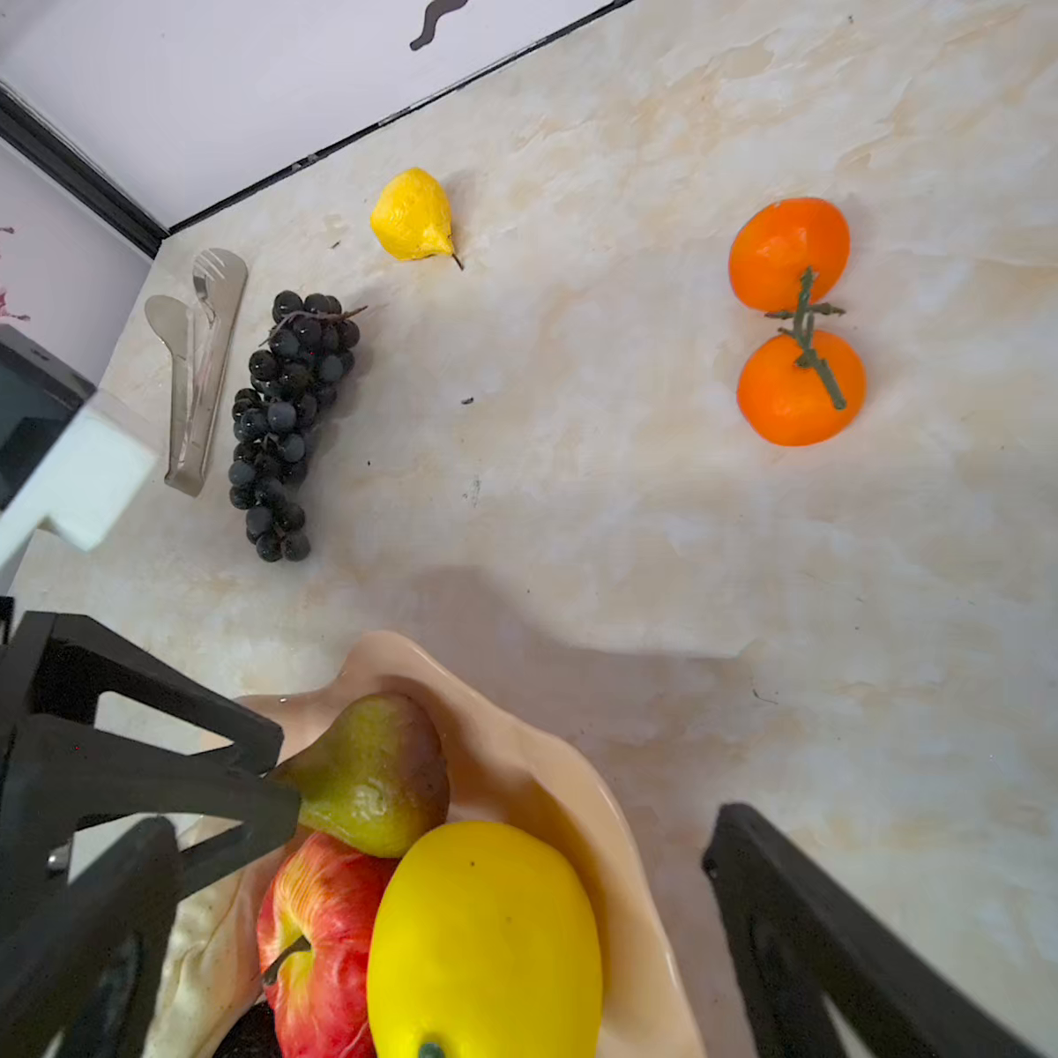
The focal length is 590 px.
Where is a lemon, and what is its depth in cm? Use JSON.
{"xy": [481, 957], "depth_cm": 14.5}
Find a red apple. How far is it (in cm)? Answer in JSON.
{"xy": [329, 883], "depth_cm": 20.1}
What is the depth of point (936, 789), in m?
0.181
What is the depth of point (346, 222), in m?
0.514
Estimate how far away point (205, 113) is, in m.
0.629
